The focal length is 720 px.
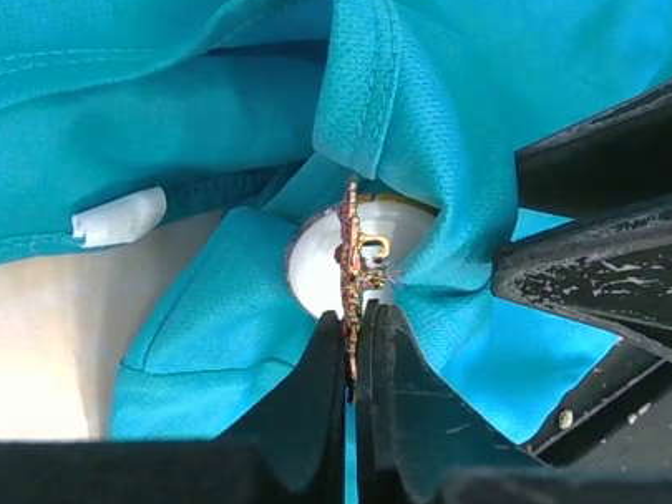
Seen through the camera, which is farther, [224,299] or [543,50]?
[543,50]

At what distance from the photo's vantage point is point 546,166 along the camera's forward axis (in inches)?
6.32

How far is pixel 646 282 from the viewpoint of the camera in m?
0.14

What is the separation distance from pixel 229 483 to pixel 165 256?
193 millimetres

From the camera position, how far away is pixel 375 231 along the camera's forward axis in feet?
0.51

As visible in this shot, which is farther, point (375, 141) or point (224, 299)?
point (224, 299)

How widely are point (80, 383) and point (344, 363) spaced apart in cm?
12.7

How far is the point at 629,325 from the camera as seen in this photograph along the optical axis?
152mm

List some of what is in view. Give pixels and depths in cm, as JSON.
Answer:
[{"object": "brooch", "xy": [354, 267], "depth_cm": 13.5}]

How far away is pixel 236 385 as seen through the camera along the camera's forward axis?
0.715ft

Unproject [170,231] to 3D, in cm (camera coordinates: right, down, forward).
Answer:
(-5.0, -0.6, 22.0)

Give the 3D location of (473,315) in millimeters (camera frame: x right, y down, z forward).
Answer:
(34, 16, 178)

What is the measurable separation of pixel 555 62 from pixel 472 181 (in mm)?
163

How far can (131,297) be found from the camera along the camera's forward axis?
0.22 metres

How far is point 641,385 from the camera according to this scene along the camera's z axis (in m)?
0.36

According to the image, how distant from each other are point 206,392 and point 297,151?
0.08 m

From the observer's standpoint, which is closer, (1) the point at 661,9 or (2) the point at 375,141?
(2) the point at 375,141

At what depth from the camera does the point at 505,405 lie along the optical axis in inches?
10.53
